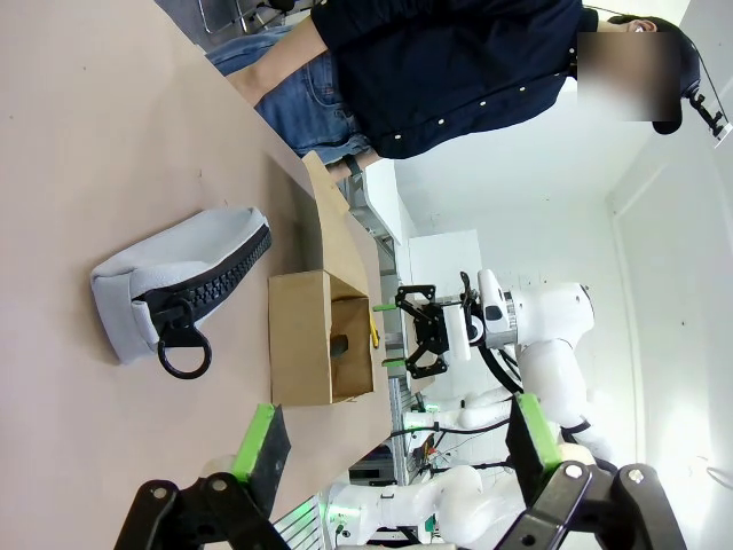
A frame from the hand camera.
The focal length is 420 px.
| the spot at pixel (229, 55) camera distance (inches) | 27.9 |
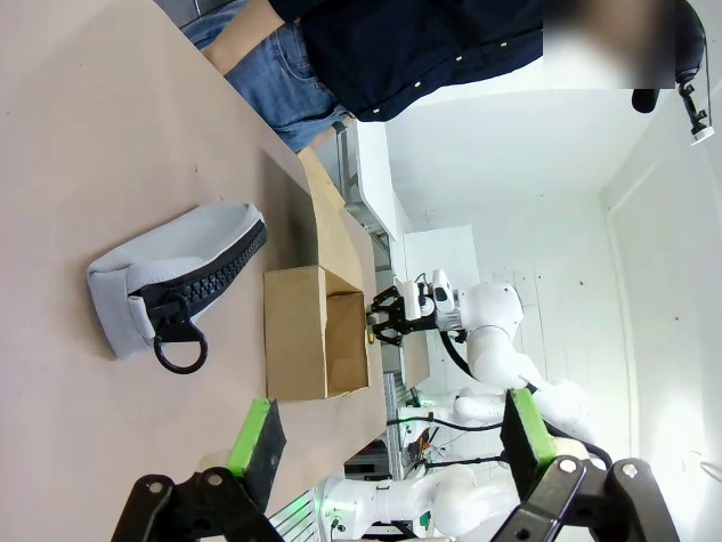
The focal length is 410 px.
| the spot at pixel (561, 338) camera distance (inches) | 124.3 |
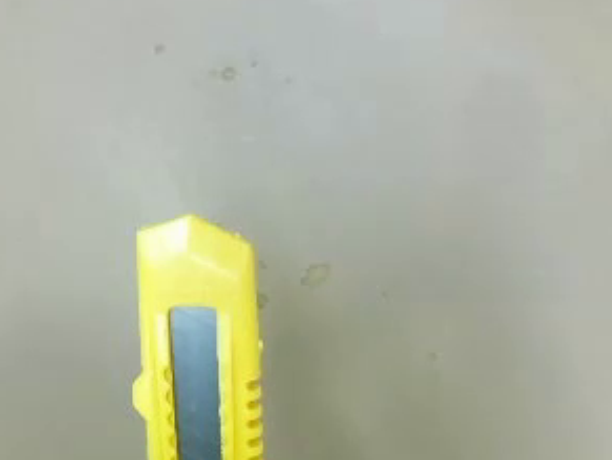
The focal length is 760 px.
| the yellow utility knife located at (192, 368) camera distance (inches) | 5.1 |
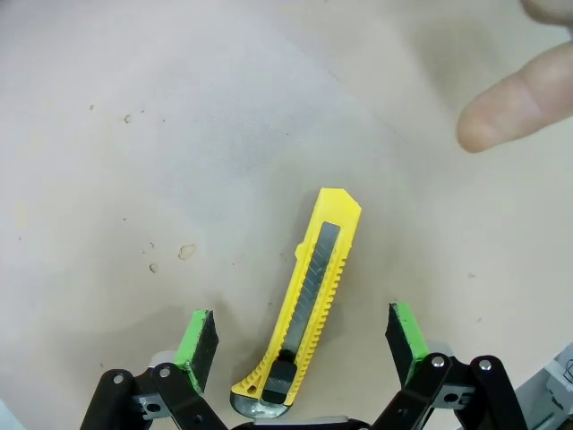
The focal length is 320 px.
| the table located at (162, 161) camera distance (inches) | 6.2 |
